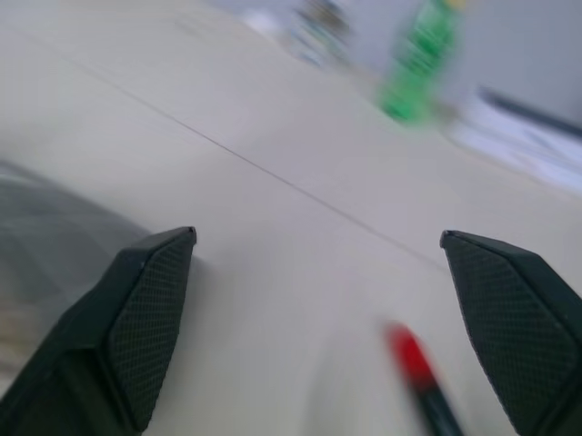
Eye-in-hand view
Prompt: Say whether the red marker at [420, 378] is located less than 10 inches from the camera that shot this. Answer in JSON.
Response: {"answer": true}

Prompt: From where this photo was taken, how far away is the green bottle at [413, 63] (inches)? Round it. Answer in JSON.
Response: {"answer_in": 17}

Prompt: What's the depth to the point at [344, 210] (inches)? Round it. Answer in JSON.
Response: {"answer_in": 12}

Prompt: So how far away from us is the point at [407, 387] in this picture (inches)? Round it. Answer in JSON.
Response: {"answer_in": 8}

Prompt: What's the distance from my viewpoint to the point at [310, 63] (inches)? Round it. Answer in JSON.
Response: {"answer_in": 22}

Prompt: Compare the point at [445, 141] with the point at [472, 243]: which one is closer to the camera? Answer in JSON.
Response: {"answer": "point at [472, 243]"}

